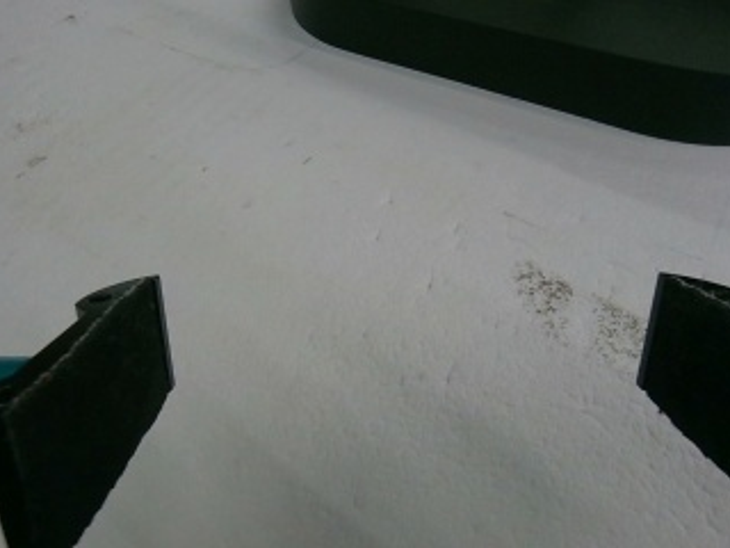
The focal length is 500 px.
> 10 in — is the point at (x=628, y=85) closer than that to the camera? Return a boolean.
True
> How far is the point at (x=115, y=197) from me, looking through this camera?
From where the picture was taken, the point at (x=115, y=197) is about 202 mm away.
